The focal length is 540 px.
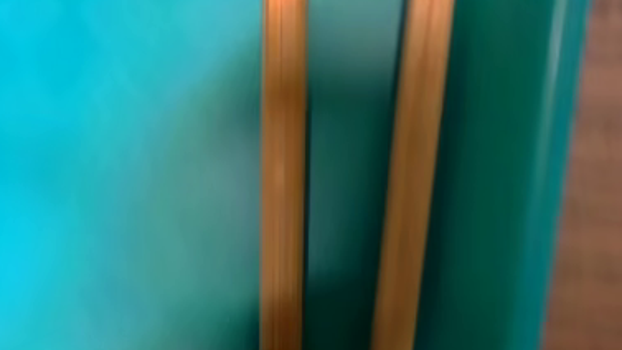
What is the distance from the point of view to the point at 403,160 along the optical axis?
0.09 m

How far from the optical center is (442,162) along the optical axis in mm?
90

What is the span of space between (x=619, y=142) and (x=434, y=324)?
0.04m

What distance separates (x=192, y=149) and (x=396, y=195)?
0.04m

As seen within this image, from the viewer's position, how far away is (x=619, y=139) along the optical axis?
0.09m

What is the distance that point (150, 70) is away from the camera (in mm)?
93

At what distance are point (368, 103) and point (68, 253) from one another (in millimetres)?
61

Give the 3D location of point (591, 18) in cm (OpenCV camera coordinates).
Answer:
(4.6, -2.5, 9.1)

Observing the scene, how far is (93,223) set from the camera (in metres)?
0.10

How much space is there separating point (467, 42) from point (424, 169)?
0.069ft

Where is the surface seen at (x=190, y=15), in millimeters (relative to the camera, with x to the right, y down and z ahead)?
(-21, -27, 91)

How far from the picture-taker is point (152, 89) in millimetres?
93

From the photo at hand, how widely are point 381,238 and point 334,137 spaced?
19mm

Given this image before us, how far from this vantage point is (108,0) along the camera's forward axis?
0.09m

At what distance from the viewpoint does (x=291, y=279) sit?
0.09m

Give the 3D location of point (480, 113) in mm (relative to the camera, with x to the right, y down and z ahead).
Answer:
(26, -9, 85)

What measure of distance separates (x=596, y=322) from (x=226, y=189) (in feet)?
0.23

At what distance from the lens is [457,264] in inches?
3.47
